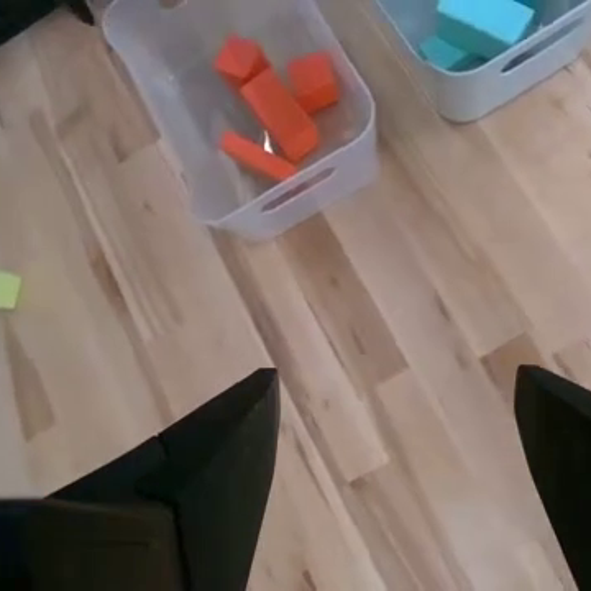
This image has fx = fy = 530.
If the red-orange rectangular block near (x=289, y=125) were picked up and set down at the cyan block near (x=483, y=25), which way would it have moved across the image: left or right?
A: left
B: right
B
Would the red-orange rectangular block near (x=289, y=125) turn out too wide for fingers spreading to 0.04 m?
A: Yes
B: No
B
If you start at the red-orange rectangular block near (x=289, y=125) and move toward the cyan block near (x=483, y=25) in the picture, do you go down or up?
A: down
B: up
B
